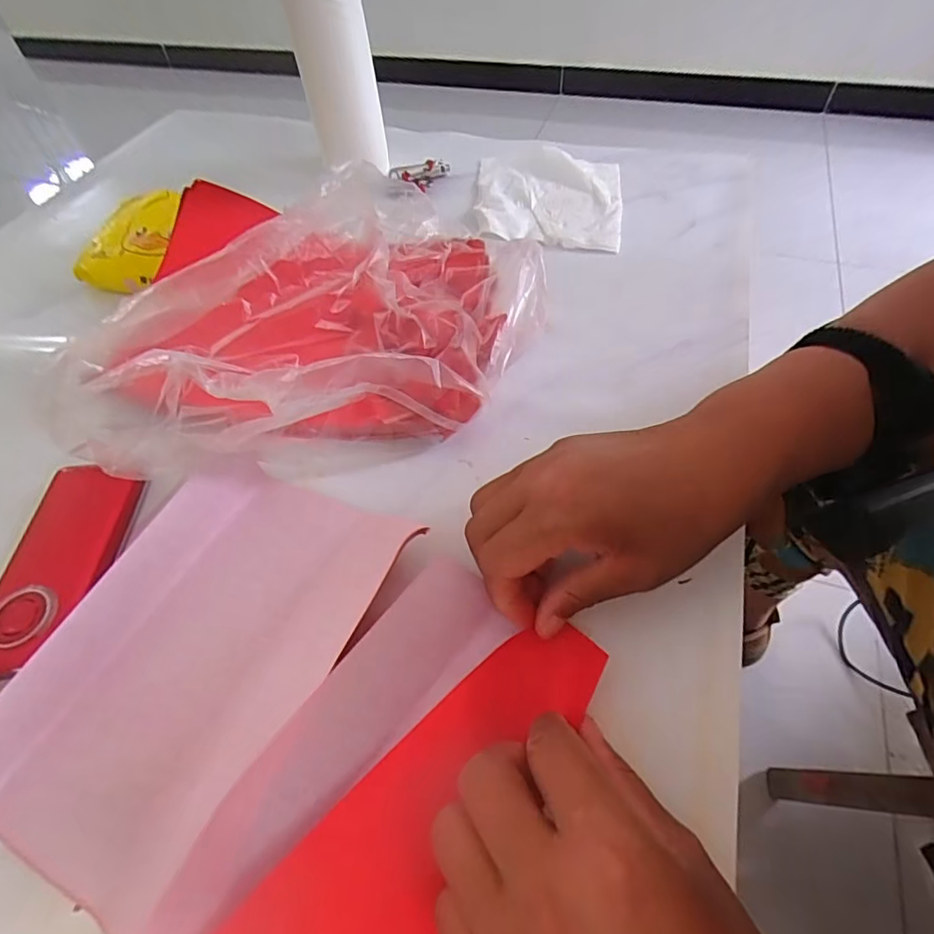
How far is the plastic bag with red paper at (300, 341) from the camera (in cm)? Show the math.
Edges: (120, 475), (508, 242)
Actual size ≈ 29.7 cm
Size in the image = √((508 - 120)² + (475 - 242)²) = 453 px
Focal length ≈ 530 px
Depth = focal length × actual size / size in the image = 530 × 29.7 / 453 = 34.7 cm
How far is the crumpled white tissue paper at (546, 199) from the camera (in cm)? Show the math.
Edges: (475, 184), (623, 208)
Actual size ≈ 13.3 cm
Size in the image = √((623 - 475)² + (208 - 184)²) = 150 px
Depth = focal length × actual size / size in the image = 530 × 13.3 / 150 = 47.0 cm
